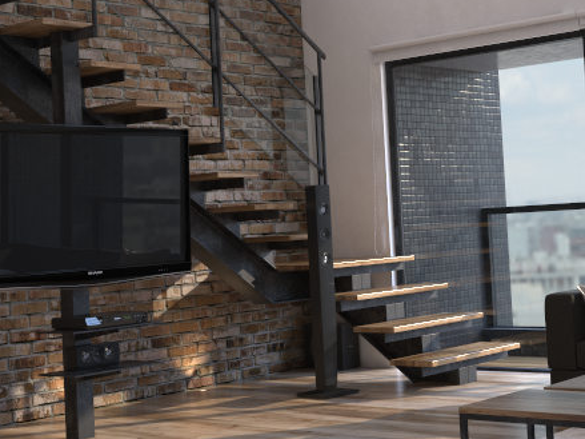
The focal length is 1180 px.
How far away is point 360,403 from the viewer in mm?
6453

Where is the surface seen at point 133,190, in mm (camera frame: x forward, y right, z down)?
(6073, -785, -150)

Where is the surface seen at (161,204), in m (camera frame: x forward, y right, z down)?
(6.19, -0.66, -0.08)

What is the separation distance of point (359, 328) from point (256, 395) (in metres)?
0.73

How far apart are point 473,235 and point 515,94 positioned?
0.94 meters

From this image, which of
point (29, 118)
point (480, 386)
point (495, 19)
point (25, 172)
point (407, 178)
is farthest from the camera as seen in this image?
point (407, 178)

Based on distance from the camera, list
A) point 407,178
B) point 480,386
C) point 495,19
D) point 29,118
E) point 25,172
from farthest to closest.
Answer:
point 407,178 > point 495,19 > point 480,386 > point 29,118 > point 25,172

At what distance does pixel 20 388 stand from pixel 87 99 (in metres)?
1.67

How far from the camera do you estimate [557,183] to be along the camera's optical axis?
7024 millimetres

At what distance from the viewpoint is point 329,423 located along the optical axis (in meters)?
5.89

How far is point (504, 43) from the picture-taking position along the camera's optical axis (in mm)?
7234

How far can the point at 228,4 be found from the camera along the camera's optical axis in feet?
21.5

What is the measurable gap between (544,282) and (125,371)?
2.55 m

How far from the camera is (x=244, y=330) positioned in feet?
25.8

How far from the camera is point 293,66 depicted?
6.91m

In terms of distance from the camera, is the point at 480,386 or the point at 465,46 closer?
the point at 480,386

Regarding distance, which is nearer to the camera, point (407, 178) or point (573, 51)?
point (573, 51)

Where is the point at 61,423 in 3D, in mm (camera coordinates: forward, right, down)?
(6561, -1209, 1078)

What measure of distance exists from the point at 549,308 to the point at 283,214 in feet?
9.53

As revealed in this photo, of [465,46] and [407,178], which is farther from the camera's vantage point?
[407,178]

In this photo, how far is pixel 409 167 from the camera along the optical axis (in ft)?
25.7

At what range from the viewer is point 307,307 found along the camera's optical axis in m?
8.30

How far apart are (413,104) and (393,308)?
141cm
